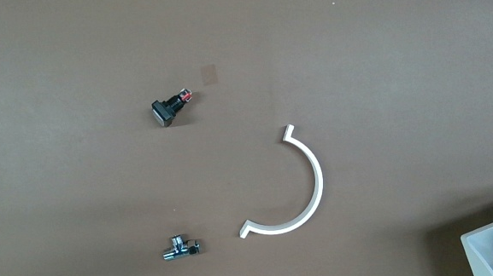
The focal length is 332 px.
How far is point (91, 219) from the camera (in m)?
0.557
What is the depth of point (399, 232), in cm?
54.4
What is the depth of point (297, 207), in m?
0.543
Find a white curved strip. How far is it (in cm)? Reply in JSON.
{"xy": [318, 188], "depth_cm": 52.3}
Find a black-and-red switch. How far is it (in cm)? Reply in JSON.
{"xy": [170, 109], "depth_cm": 49.0}
